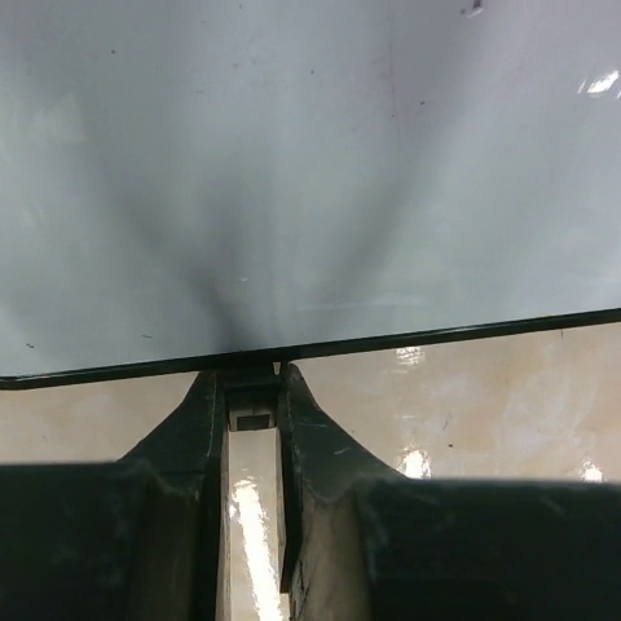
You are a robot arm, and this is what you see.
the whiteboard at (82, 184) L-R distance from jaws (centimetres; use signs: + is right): -4.4
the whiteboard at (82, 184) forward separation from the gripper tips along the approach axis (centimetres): 2.3
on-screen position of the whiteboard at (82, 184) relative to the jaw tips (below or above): above
